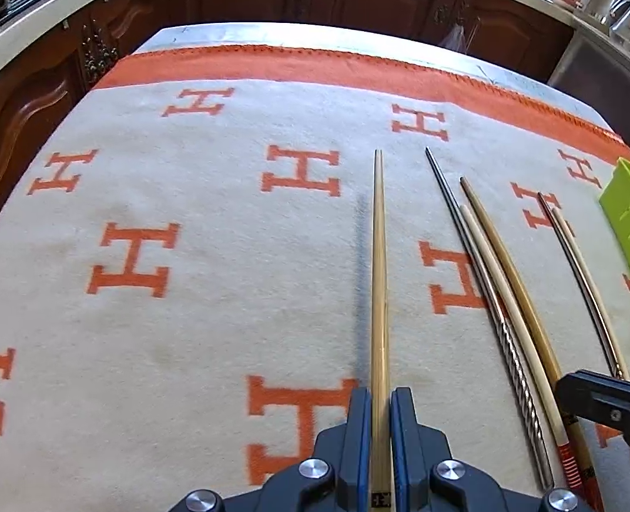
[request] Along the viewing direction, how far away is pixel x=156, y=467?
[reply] Around 11.2 cm.
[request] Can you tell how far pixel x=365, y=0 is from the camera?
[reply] I'd say 74.3 cm.
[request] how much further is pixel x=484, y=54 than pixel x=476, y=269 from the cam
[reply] Just about 66.9 cm.
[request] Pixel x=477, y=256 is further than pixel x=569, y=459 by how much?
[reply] Around 6.6 cm deeper.
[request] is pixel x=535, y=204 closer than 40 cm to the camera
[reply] yes
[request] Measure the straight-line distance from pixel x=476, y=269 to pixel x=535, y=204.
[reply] They're about 9.6 cm apart.
